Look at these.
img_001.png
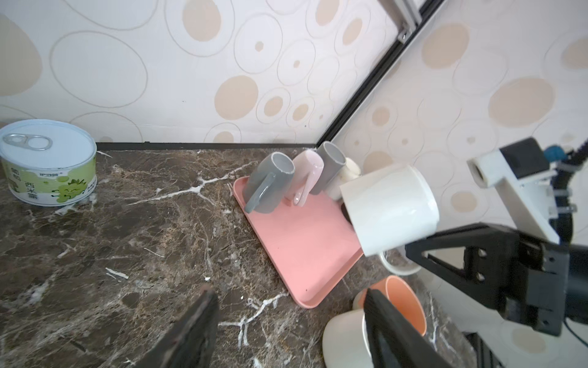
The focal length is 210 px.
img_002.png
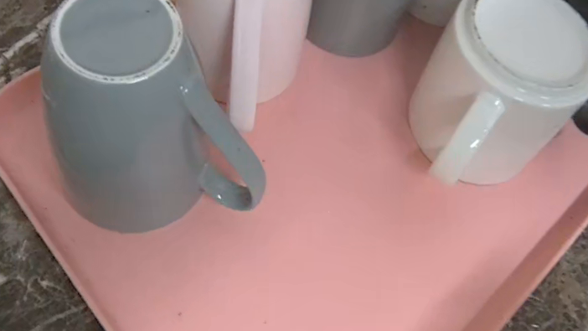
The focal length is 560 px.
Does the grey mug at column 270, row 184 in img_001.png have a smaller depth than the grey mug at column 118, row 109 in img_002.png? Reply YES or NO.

NO

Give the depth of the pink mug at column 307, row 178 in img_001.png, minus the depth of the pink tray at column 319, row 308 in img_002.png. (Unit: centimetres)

15.3 cm

